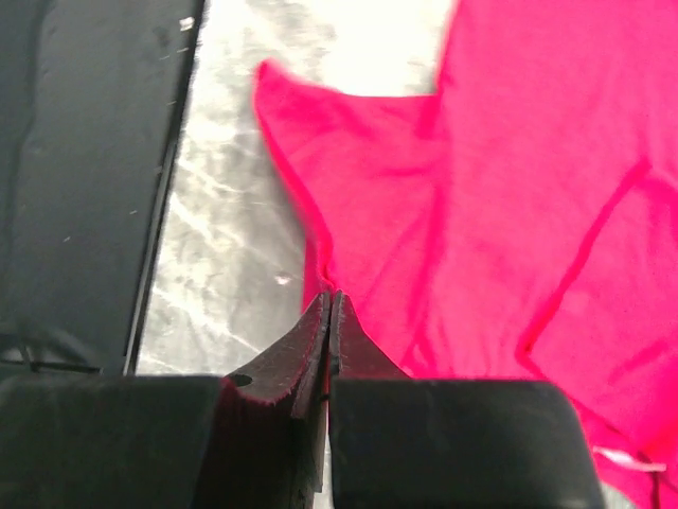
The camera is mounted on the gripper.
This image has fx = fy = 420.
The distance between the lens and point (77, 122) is 21 centimeters.
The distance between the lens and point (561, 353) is 31 centimeters.
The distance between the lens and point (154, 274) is 24 centimeters.
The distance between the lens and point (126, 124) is 22 centimeters.
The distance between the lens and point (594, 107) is 28 centimeters.
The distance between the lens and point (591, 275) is 30 centimeters.
